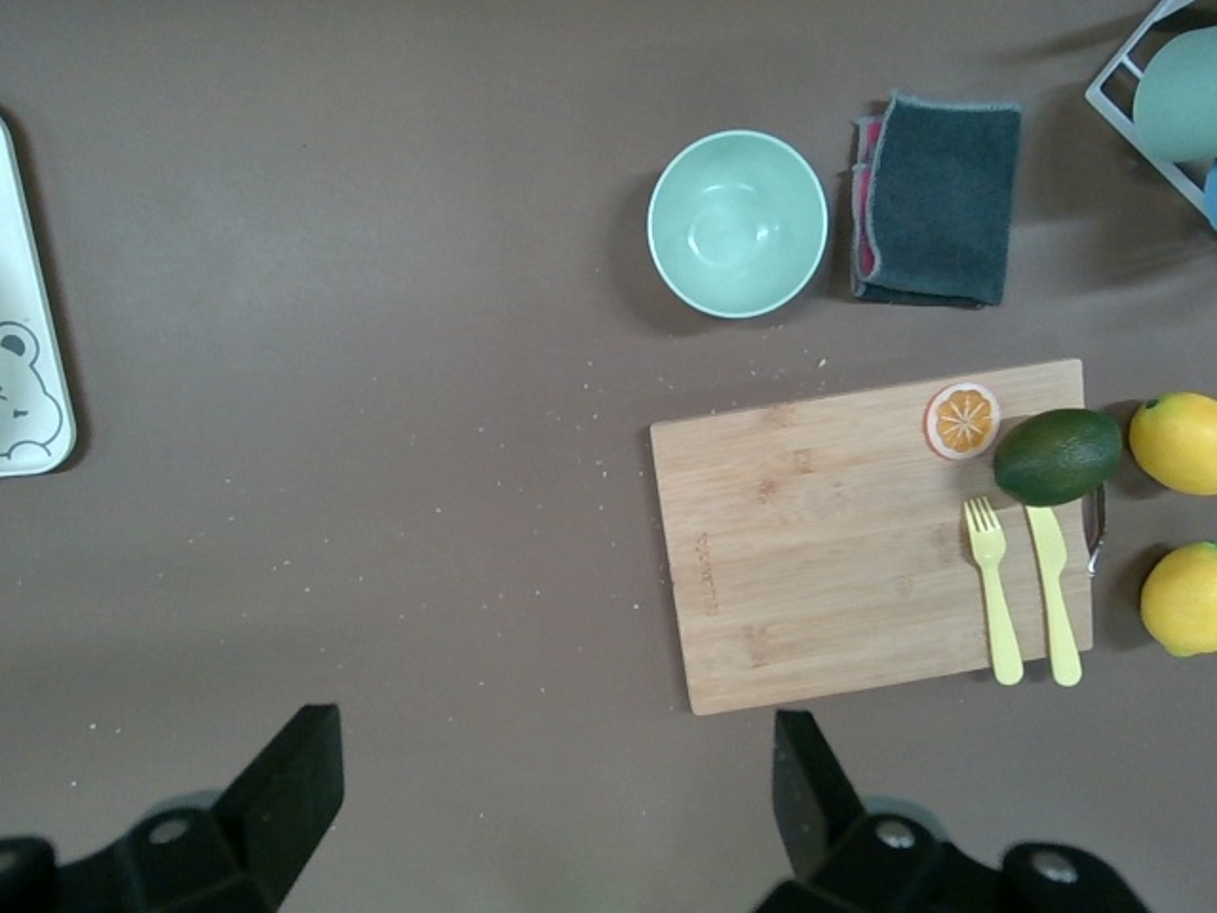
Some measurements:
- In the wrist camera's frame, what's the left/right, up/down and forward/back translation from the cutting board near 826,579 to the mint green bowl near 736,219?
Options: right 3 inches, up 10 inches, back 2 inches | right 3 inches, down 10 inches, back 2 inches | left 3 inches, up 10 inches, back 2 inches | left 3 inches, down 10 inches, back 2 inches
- left 3 inches, up 10 inches, back 2 inches
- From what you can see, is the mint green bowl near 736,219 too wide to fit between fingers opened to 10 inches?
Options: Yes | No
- No
